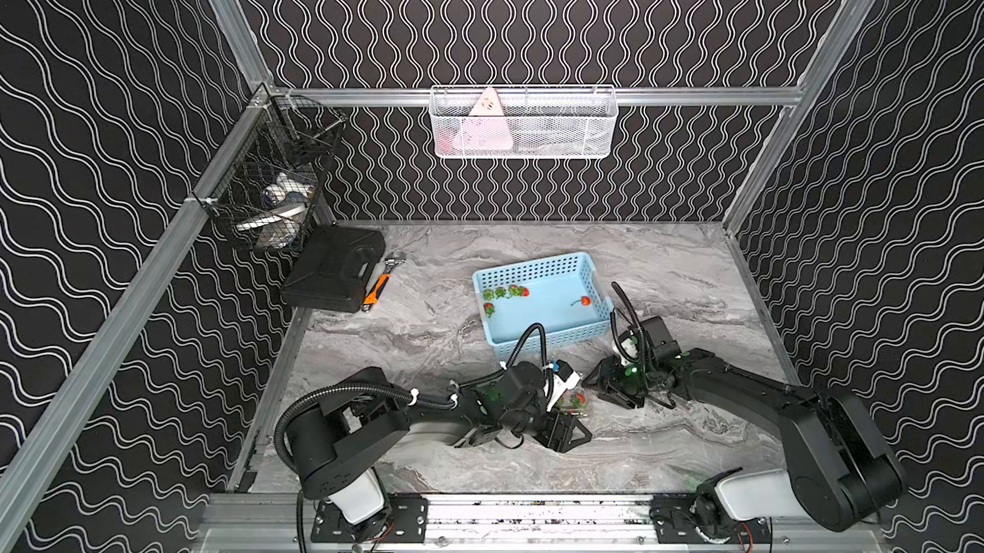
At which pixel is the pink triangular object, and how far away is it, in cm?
(486, 127), 87.5 cm
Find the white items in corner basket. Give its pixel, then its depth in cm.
(287, 200), 88.2 cm
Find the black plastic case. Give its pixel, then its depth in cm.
(333, 268), 105.1 cm
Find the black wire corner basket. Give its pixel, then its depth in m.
(276, 161), 1.020 m
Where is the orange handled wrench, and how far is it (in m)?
(392, 260), 1.125 m
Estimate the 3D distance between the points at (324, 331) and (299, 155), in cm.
40.7
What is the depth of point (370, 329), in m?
1.009
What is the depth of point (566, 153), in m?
0.929
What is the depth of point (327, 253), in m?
1.068
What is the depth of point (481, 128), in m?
0.875
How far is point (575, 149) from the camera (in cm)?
91.9
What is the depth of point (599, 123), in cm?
87.4
